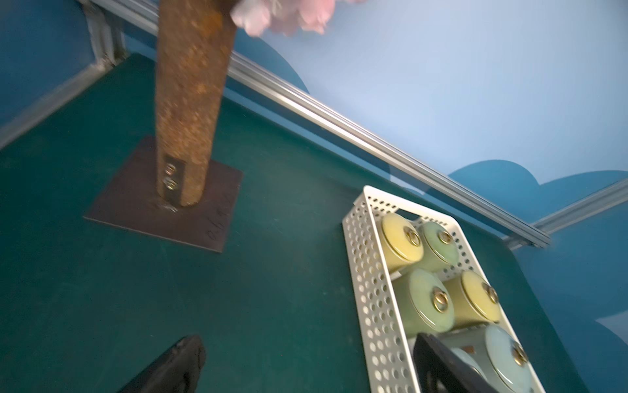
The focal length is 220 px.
### Hooking the yellow canister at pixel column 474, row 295 and towing it leftward across the picture would take it which way, away from the centre or toward the centre? Format: JSON
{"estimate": "toward the centre"}

### If the gripper moved sideways into the yellow canister, which side of the gripper, left or right, would lead into the contact, as the camera sees it? Format: JSON
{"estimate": "right"}

### For a narrow frame that holds only half the photo, right or left, which half should go in so the part of the metal plate at pixel column 127, row 206 is included? Format: JSON
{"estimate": "left"}

